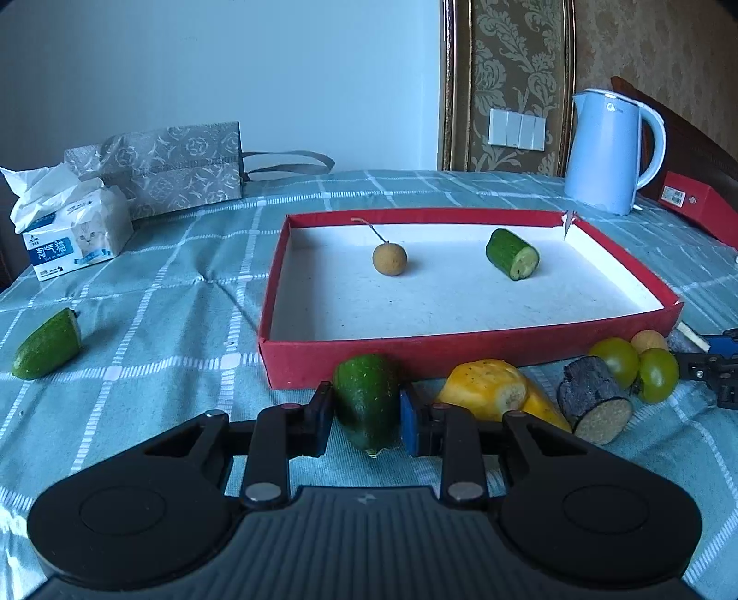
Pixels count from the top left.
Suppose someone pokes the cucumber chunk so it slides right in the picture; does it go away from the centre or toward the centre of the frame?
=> Away from the centre
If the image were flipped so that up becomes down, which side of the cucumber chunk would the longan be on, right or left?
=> Left
